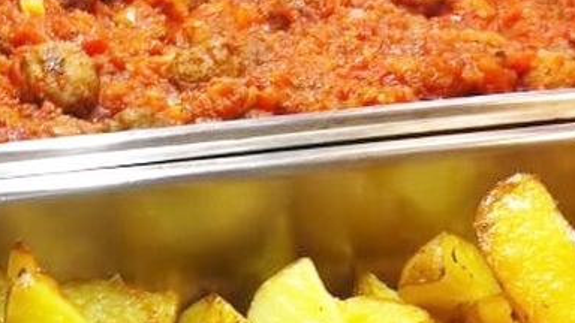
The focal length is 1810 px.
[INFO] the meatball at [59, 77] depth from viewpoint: 60.8 centimeters
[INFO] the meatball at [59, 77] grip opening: 3.0 centimeters
